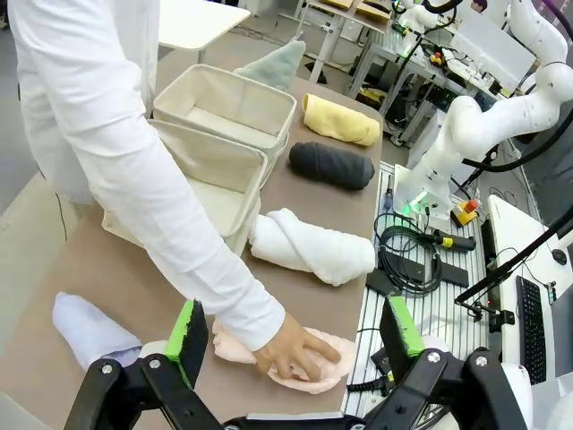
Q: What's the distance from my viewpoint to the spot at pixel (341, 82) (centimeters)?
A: 310.5 centimeters.
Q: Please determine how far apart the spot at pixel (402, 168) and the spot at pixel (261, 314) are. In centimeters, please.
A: 90.0 centimeters.
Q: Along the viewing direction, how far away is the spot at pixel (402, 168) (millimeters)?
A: 1133 millimeters.
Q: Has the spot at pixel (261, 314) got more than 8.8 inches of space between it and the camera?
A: Yes.
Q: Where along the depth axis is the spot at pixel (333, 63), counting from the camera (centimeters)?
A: 339.3 centimeters.
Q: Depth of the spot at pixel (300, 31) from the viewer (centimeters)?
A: 354.7 centimeters.
